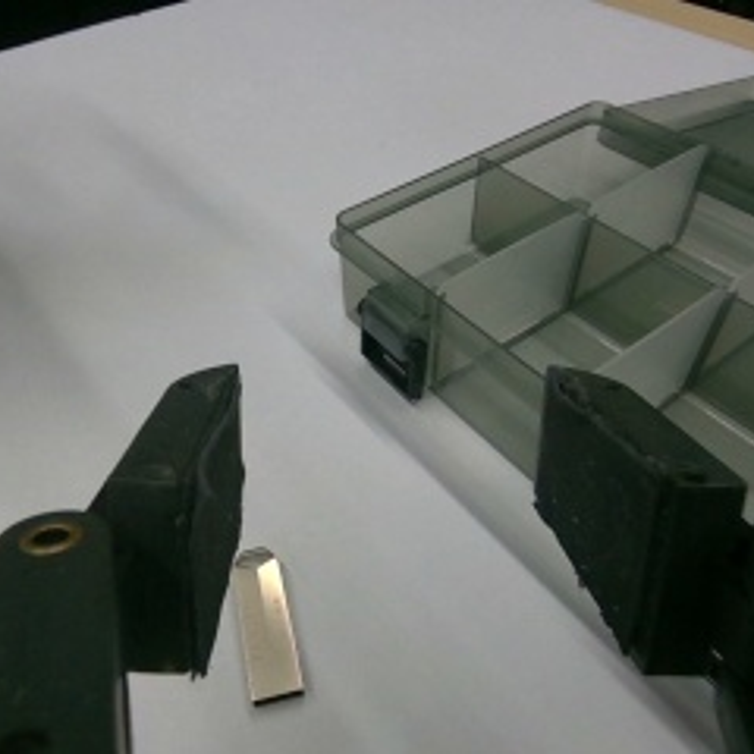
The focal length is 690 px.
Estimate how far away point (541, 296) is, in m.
0.226
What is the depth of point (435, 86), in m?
0.372
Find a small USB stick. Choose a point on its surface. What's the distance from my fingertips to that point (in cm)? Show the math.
Where the fingertips would meet: at (386, 415), depth ≈ 11.2 cm
Small USB stick: at (268, 623), depth ≈ 16.9 cm
Ahead = object depth - fingertip depth = 16.9 - 11.2 = 5.7 cm
Right of the fingertips ≈ -2.4 cm
Down from the fingertips ≈ 5.5 cm
Total distance = sqrt(ahead^2 + right^2 + down^2) = sqrt(5.7^2 + (-2.4)^2 + 5.5^2) = 8.3 cm
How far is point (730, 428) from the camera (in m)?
0.202
